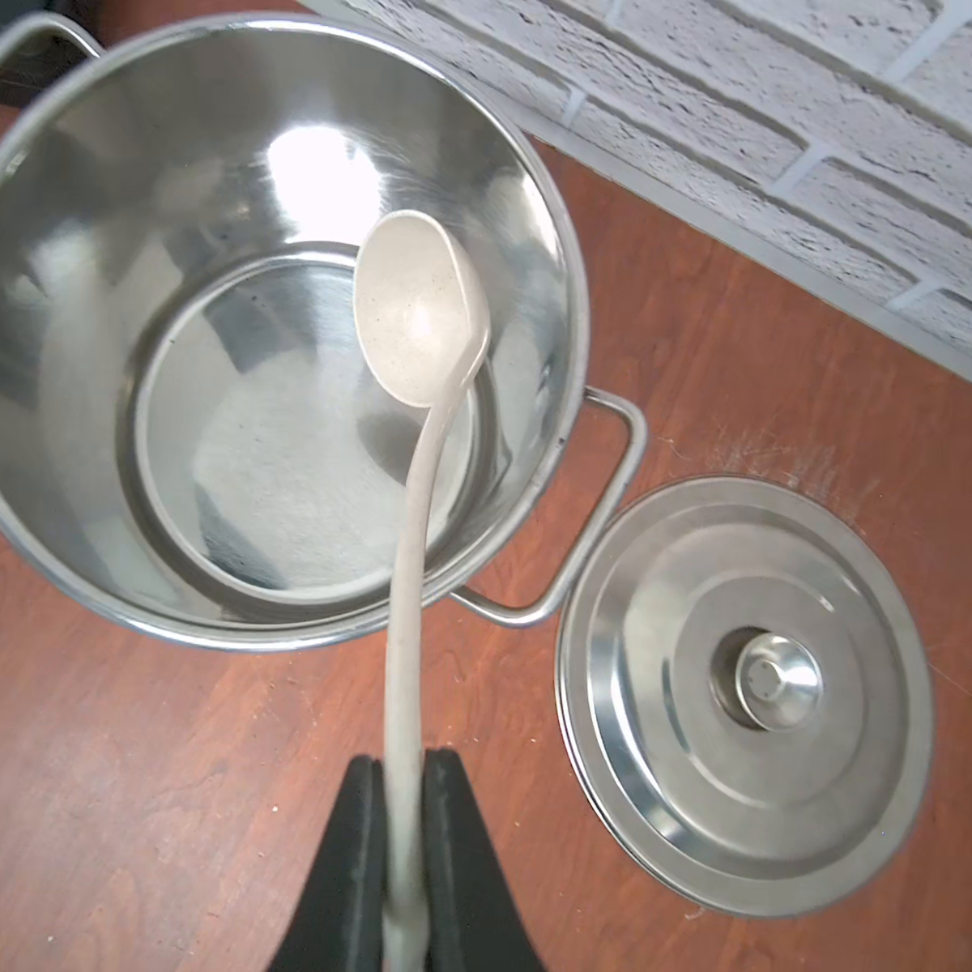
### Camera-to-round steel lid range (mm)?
349mm.

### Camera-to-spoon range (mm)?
259mm.

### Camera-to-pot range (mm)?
369mm.

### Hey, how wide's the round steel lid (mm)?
261mm.

